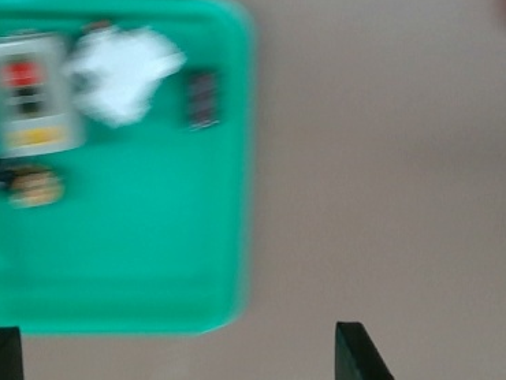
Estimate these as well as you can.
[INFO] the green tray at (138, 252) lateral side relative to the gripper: left
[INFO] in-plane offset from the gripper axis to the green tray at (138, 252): 6.7 cm left / 9.0 cm down
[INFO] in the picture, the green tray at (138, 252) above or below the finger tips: above
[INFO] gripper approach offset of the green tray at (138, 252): 36.7 cm
